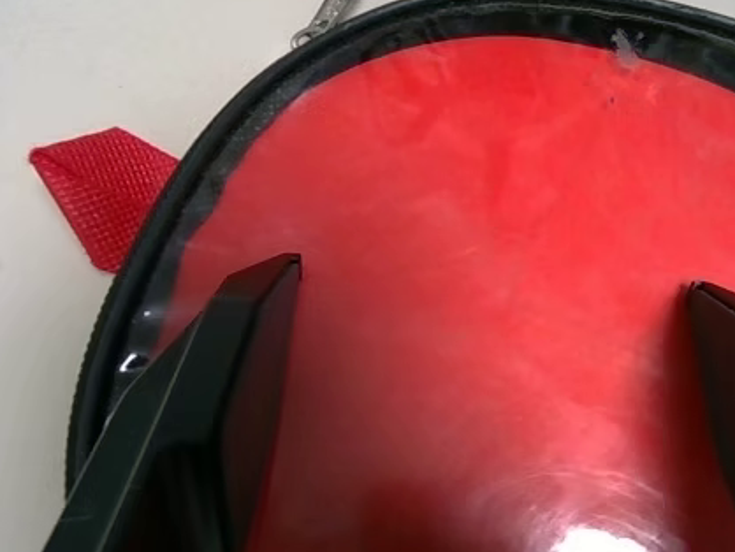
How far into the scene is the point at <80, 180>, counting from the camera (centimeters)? It's roughly 15.7 centimeters from the lens.
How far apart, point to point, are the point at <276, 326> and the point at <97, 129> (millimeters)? 82 millimeters
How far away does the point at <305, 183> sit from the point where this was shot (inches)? Maybe 5.2 inches.
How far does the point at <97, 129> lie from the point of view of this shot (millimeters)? Roughly 163 millimeters from the viewpoint.
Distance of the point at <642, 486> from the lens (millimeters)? 111 millimeters or so.
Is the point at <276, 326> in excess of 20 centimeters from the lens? No.
